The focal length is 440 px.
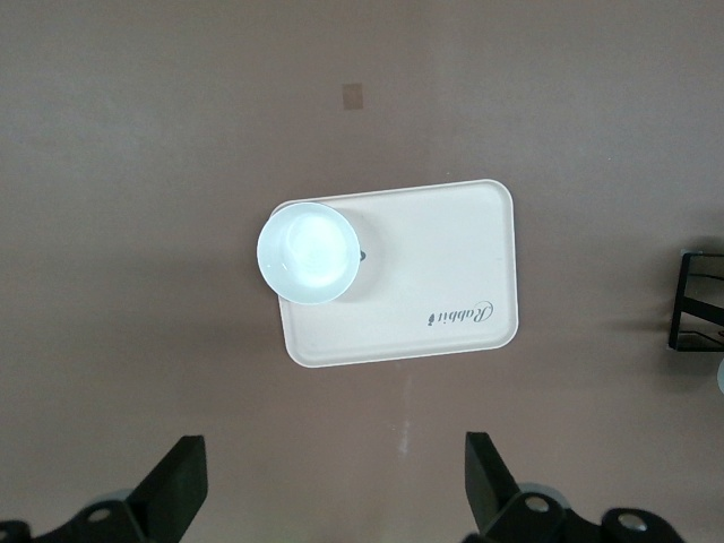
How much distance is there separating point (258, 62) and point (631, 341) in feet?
1.95

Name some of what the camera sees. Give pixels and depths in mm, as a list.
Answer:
- tray [442, 283]: 566 mm

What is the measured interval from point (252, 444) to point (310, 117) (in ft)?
1.46

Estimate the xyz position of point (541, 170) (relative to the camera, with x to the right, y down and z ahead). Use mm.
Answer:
(218, -132, 541)

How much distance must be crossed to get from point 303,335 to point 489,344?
9.68 inches

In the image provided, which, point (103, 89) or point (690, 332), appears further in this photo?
point (690, 332)

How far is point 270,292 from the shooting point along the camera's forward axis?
56.9cm

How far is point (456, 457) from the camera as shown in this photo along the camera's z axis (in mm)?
614

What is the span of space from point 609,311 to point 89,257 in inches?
26.82

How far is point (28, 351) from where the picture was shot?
1.918ft

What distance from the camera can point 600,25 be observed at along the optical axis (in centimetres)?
51.0

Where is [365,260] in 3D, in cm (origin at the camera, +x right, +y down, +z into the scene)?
(0.0, -2.0, 56.1)

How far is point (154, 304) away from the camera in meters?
0.57

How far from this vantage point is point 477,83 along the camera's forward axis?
522 mm

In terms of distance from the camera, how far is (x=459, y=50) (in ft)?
1.69

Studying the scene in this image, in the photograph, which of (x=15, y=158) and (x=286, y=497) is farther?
(x=286, y=497)

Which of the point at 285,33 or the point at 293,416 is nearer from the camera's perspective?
the point at 285,33

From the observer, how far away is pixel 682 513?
0.63m
